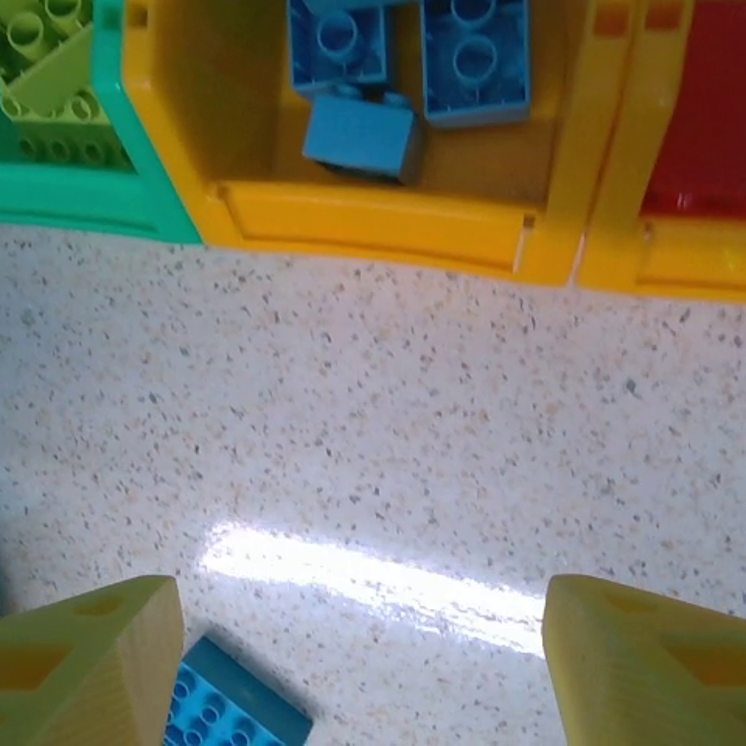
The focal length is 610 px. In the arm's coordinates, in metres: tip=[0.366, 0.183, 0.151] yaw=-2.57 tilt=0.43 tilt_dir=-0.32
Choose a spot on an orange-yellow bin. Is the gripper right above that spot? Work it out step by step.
Orange-yellow bin: pixel (499, 202)
Going straight down, the gripper lands at: (463, 425)
Error right in the image ~ 0.015 m
Error up in the image ~ 0.073 m
Image right, in the arm's axes = (cos(yaw), sin(yaw)) = (cos(-2.57), sin(-2.57)) = (-0.841, -0.541)
Image up, in the arm's axes = (-sin(yaw), cos(yaw)) = (0.541, -0.841)
Move = error right * image right + error up * image up = 0.015 * (-0.841, -0.541) + 0.073 * (0.541, -0.841) = (0.027, -0.070) m
Goal = tip + move = (0.366, 0.183) + (0.027, -0.070) = (0.393, 0.113) m
Distance to move = sqrt(0.027**2 + (-0.070)**2) = 0.075 m
Lined up (within 0.02 m)? 0.075 >= 0.02, so no
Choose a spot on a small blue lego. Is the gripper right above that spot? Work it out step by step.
Small blue lego: pixel (358, 139)
Going straight down, the gripper lands at: (463, 425)
Error right in the image ~ -0.028 m
Error up in the image ~ 0.095 m
Image right, in the arm's axes = (cos(yaw), sin(yaw)) = (cos(-2.57), sin(-2.57)) = (-0.841, -0.541)
Image up, in the arm's axes = (-sin(yaw), cos(yaw)) = (0.541, -0.841)
Move = error right * image right + error up * image up = -0.028 * (-0.841, -0.541) + 0.095 * (0.541, -0.841) = (0.075, -0.065) m
Goal = tip + move = (0.366, 0.183) + (0.075, -0.065) = (0.441, 0.118) m
Distance to move = sqrt(0.075**2 + (-0.065)**2) = 0.099 m
Lined up (within 0.02 m)? 0.099 >= 0.02, so no
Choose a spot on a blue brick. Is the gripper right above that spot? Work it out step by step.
Blue brick: pixel (344, 45)
Going straight down, the gripper lands at: (463, 425)
Error right in the image ~ -0.036 m
Error up in the image ~ 0.128 m
Image right, in the arm's axes = (cos(yaw), sin(yaw)) = (cos(-2.57), sin(-2.57)) = (-0.841, -0.541)
Image up, in the arm's axes = (-sin(yaw), cos(yaw)) = (0.541, -0.841)
Move = error right * image right + error up * image up = -0.036 * (-0.841, -0.541) + 0.128 * (0.541, -0.841) = (0.100, -0.088) m
Goal = tip + move = (0.366, 0.183) + (0.100, -0.088) = (0.466, 0.095) m
Distance to move = sqrt(0.100**2 + (-0.088)**2) = 0.133 m
Lined up (within 0.02 m)? 0.133 >= 0.02, so no
